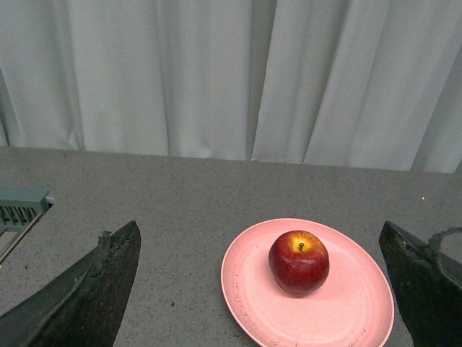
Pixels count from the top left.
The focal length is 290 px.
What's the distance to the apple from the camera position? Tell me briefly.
Somewhere near 35.7 cm.
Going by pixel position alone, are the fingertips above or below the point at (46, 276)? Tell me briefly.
The fingertips appear above the point at (46, 276) in the shot.
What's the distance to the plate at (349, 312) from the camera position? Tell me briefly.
Somewhere near 37.2 cm.
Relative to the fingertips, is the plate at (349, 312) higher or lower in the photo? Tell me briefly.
In the photo, the plate at (349, 312) appears lower than the fingertips.
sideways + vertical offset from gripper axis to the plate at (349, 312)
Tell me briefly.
The gripper should go 14.4 cm right and 27.1 cm down.
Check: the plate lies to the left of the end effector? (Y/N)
N
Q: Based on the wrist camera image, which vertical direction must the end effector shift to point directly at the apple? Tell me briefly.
Move the hand down.
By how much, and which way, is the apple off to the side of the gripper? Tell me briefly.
About 7.4 cm right, I think.
